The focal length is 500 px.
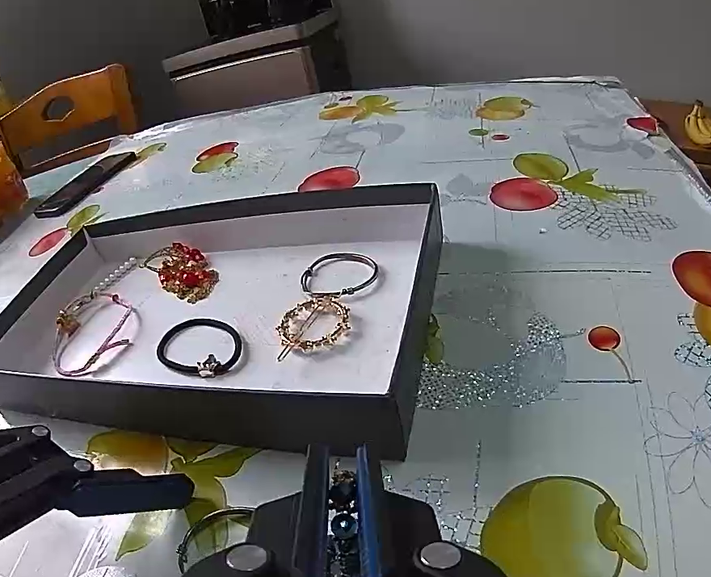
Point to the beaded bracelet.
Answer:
(342, 522)

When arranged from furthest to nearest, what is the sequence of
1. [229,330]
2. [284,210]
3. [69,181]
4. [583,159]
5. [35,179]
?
1. [35,179]
2. [69,181]
3. [583,159]
4. [284,210]
5. [229,330]

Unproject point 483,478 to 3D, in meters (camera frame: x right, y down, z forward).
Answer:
(0.051, 0.073, 0.181)

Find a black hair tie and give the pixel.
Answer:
(199,346)

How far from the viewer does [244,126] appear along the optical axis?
24.83 inches

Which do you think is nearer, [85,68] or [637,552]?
[637,552]

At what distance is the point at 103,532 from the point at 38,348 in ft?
0.621

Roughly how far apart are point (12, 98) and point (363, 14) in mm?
982

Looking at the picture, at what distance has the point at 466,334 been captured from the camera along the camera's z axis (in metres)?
0.246

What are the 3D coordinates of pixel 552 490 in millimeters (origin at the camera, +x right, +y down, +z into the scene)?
(76, 75, 169)

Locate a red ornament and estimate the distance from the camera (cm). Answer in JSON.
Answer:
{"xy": [183, 272], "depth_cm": 33.4}

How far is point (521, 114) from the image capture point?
1.608 feet

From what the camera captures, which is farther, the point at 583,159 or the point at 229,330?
the point at 583,159

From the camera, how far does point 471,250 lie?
0.997 ft

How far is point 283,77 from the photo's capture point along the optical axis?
112.0cm

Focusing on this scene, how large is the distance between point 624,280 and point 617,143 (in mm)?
219

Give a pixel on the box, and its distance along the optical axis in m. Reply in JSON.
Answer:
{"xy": [197, 404], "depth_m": 0.199}

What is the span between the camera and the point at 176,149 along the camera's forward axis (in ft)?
2.041

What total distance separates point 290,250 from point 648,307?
0.752ft

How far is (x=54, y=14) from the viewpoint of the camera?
108.0cm

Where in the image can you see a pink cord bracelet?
(98,328)

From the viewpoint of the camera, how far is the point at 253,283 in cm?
31.7

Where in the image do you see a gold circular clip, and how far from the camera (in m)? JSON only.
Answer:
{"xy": [317, 324], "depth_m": 0.270}
